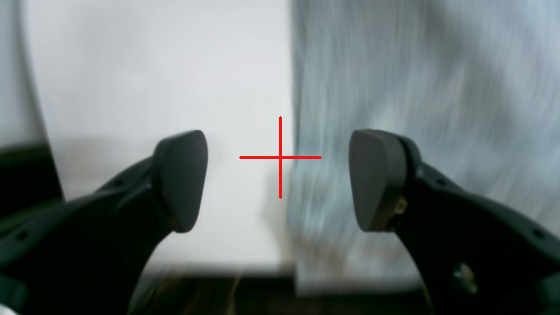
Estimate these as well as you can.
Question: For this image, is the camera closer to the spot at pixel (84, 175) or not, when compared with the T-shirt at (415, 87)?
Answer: no

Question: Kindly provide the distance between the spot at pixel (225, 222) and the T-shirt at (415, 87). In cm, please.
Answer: 21.8 centimeters

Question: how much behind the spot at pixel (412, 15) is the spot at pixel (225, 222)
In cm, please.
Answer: 6.2 centimeters

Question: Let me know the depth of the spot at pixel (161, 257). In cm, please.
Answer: 27.5 centimeters

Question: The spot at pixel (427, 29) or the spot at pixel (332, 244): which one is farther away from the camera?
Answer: the spot at pixel (332, 244)

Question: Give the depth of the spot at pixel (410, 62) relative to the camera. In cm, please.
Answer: 19.3 centimeters

